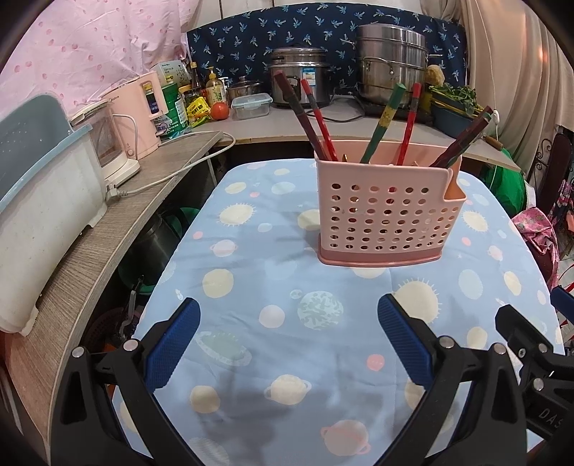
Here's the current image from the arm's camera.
the spot at pixel (334, 180) depth from viewpoint = 7.9 in
straight-line distance the spot at pixel (334, 180) to the spot at pixel (360, 177) = 1.0 in
lens-to-spot at pixel (360, 177) distance = 7.6 in
the spot at pixel (154, 75) observed depth = 16.3 in
estimated 3D distance, the spot at pixel (223, 376) to the spot at pixel (100, 225) = 13.6 in
spatial distance the spot at pixel (408, 133) to the spot at pixel (406, 400) = 11.3 in
